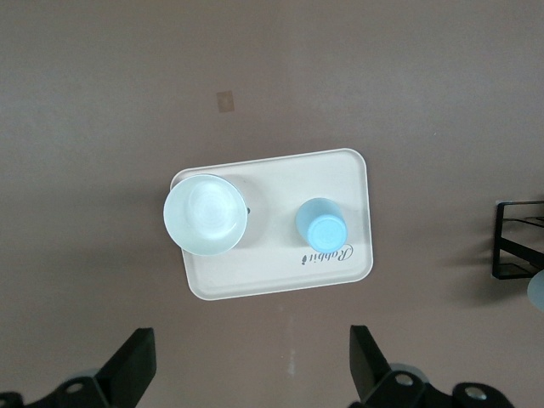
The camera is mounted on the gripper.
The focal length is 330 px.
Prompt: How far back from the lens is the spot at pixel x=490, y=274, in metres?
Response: Approximately 0.56 m.

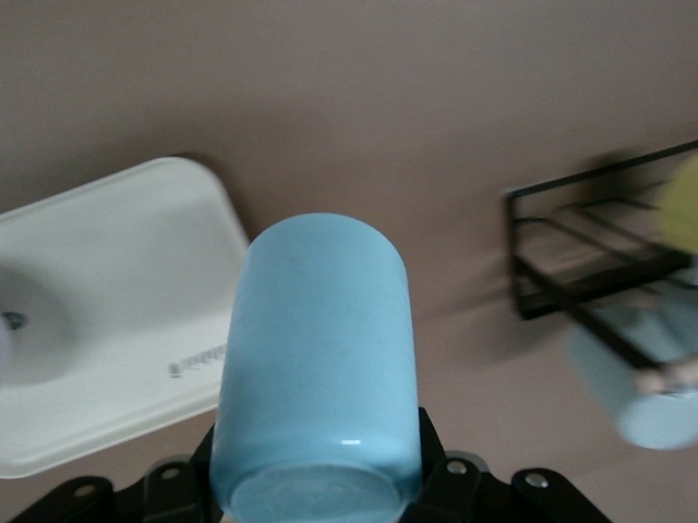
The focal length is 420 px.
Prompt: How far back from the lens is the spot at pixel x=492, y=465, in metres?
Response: Approximately 0.52 m.

